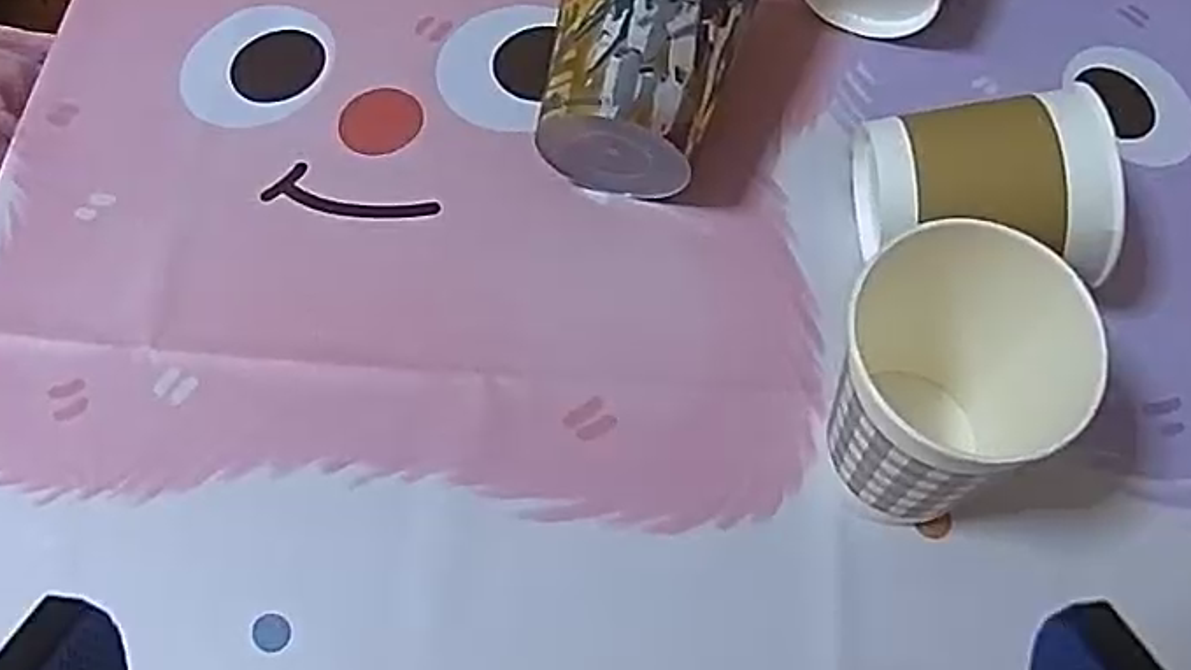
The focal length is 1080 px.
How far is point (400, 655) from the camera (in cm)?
31.6
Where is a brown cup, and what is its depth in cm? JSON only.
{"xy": [991, 179], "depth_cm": 33.9}
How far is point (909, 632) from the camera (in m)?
0.317
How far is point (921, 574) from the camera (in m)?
0.328
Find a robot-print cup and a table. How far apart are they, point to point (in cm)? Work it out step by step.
Robot-print cup: at (658, 30), depth ≈ 36.2 cm
Table: at (439, 574), depth ≈ 33.0 cm
Offset across the image ≈ 19.2 cm
Depth offset = 36.2 - 33.0 = 3.2 cm
Distance = sqrt(offset across the image^2 + depth offset^2) = sqrt(19.2^2 + 3.2^2) = 19.5 cm
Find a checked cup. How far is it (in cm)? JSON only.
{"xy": [965, 381], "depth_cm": 33.3}
